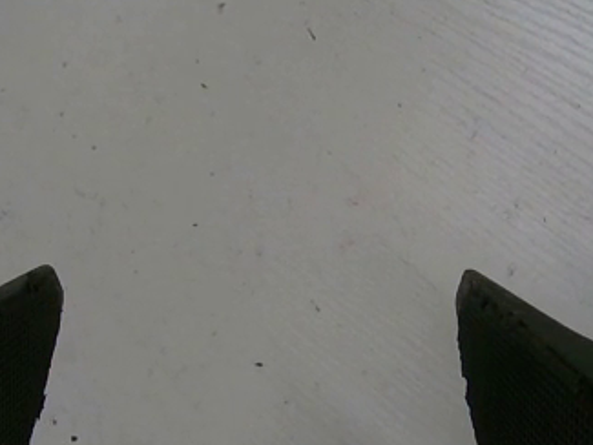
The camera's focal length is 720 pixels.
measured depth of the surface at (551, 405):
10 centimeters
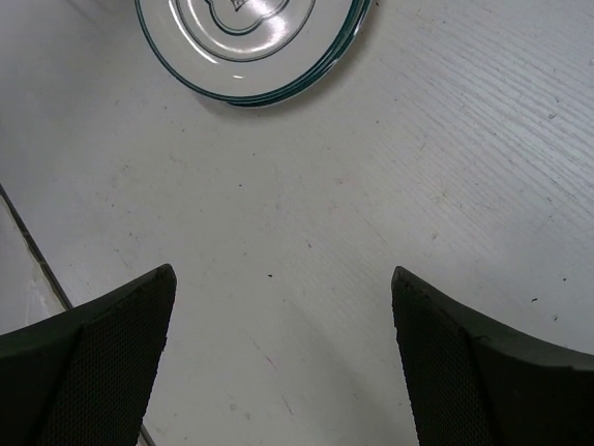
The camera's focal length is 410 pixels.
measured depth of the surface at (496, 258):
24 centimeters
